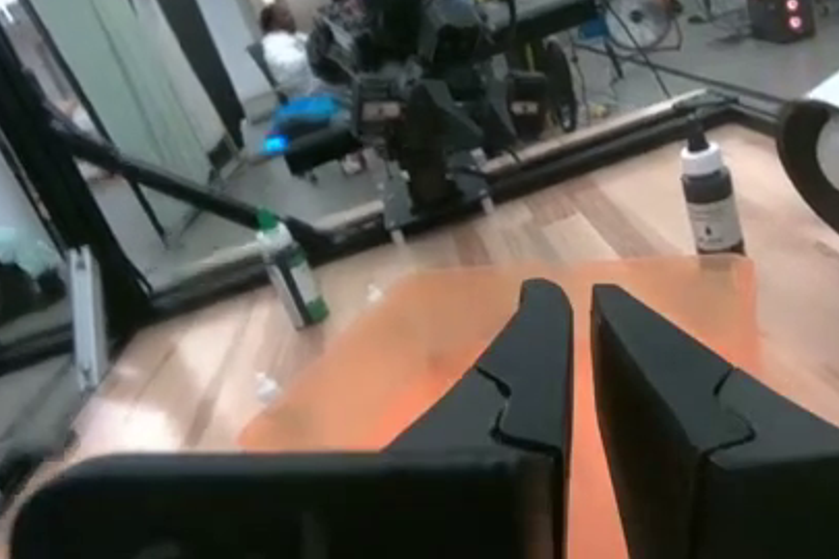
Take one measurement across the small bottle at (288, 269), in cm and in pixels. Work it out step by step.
True size ≈ 11.7 cm
Edges: (263, 210), (311, 324)
Size in pixels = sqrt((311 - 263)^2 + (324 - 210)^2) = 124 px
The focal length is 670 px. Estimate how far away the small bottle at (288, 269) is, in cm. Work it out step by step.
Depth = focal length * true size / size in pixels = 670 * 11.7 / 124 = 63.2 cm
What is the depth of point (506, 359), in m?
0.08
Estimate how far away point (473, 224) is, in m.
0.74
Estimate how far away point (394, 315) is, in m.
0.46
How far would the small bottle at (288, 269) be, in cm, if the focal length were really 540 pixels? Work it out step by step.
Depth = focal length * true size / size in pixels = 540 * 11.7 / 124 = 51.0 cm
